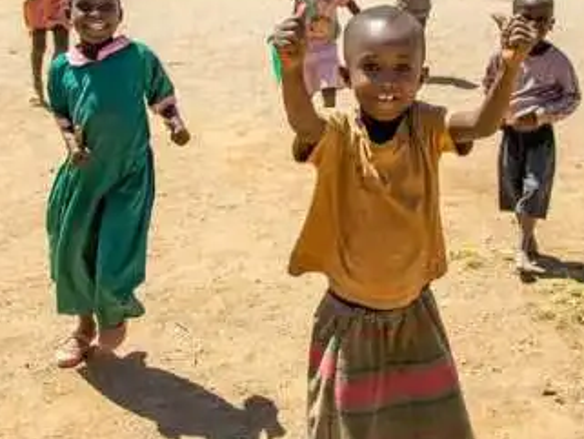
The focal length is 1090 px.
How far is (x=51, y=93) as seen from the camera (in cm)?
430

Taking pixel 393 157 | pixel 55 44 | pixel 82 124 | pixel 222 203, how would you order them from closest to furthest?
1. pixel 393 157
2. pixel 82 124
3. pixel 222 203
4. pixel 55 44

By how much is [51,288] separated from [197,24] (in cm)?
870

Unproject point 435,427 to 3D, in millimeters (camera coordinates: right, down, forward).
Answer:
(416, 599, 3165)

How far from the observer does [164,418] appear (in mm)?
4322

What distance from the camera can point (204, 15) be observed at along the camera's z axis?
575 inches

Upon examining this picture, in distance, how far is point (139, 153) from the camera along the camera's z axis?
4323 mm

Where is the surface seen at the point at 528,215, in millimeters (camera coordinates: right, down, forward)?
(1227, -20, 5622)

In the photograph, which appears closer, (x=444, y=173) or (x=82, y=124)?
(x=82, y=124)

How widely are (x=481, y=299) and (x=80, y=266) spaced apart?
2.05m

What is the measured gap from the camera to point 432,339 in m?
3.12

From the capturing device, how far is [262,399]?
4.48 metres

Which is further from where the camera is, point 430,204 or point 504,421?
point 504,421

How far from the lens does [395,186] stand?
2985mm

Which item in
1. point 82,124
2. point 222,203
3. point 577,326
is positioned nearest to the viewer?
point 82,124

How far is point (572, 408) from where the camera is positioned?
14.3ft

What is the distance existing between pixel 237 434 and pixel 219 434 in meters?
0.07

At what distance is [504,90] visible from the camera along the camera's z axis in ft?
9.39

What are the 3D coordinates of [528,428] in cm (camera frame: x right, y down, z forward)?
(91, 80, 421)

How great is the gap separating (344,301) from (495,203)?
13.1 feet

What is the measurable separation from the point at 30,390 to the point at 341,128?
216 centimetres

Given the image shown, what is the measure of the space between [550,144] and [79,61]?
102 inches
